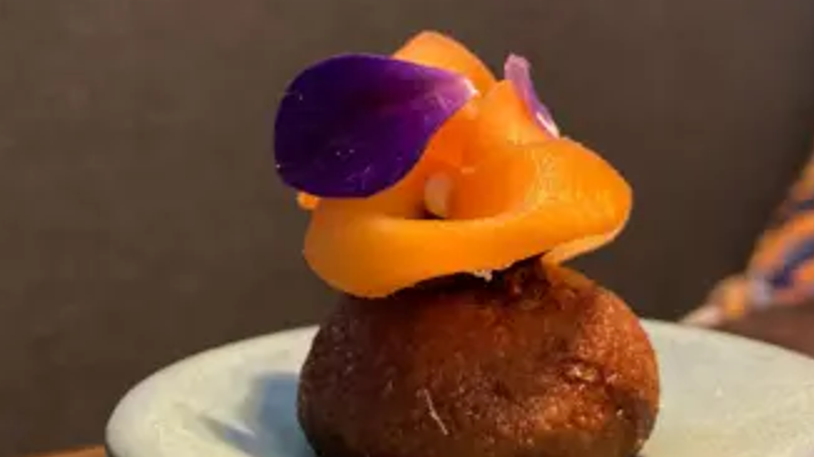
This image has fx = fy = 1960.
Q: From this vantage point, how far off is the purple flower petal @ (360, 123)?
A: Approximately 250mm.
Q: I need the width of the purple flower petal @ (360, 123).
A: Around 18mm, I'd say.
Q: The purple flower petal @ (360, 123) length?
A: 27mm.
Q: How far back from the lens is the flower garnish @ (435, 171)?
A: 260mm.
